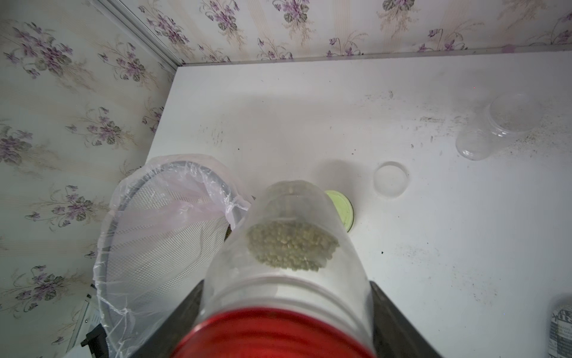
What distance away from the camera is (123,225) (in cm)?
30.6

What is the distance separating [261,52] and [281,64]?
0.328 ft

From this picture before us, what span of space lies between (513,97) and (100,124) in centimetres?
97.1

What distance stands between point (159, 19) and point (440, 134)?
0.839 meters

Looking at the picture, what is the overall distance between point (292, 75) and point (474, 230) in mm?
541

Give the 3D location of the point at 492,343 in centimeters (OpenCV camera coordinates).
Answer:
(33.7, 25.4, 32.9)

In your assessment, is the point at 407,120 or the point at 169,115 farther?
the point at 169,115

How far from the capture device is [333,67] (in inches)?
21.54

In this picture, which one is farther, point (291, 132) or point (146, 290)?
point (291, 132)

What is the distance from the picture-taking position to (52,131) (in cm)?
52.6

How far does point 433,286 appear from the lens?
1.216 ft

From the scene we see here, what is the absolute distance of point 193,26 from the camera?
619 mm

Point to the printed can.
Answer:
[561, 325]

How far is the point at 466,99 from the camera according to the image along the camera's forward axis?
0.427 m

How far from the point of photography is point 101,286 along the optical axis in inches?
10.67

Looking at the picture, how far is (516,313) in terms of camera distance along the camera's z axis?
0.328 m

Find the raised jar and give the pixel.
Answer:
(287, 248)

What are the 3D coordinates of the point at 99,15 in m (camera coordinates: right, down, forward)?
(-0.540, -0.431, 0.571)

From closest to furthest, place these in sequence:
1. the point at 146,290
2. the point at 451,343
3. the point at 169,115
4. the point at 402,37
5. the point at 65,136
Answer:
the point at 146,290 < the point at 451,343 < the point at 402,37 < the point at 65,136 < the point at 169,115
